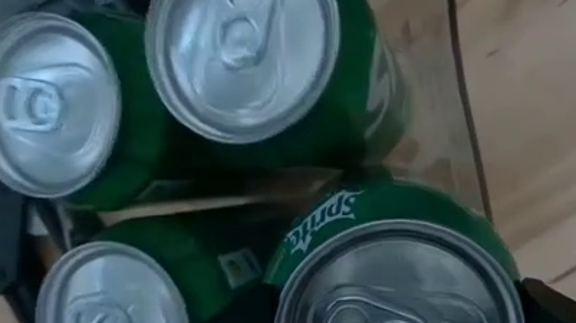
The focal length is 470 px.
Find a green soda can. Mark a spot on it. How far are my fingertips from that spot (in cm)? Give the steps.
Where the fingertips would meet: at (382, 307), depth ≈ 11.0 cm
Green soda can: at (82, 139), depth ≈ 13.4 cm
Forward = object depth − fingertip depth = 13.4 − 11.0 = 2.4 cm
Right of the fingertips ≈ -8.5 cm
Down from the fingertips ≈ -4.4 cm
Straight-line distance = √(forward² + right² + down²) = √(2.4² + (-8.5)² + (-4.4)²) = 9.9 cm
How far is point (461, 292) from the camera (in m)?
0.10
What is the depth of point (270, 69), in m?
0.12
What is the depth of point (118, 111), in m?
0.13
